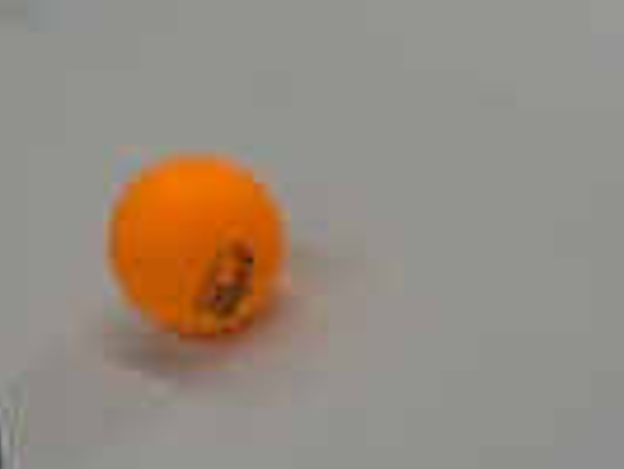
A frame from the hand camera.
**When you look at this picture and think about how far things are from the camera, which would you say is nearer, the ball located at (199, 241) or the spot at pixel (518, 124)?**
The ball located at (199, 241).

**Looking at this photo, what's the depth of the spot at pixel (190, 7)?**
17.6 inches.

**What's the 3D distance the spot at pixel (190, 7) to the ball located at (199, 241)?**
9.7 inches.

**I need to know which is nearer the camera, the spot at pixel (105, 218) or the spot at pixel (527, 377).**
The spot at pixel (527, 377).

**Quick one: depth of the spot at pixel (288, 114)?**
13.5 inches.

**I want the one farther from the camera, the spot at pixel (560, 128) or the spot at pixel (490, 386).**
The spot at pixel (560, 128).

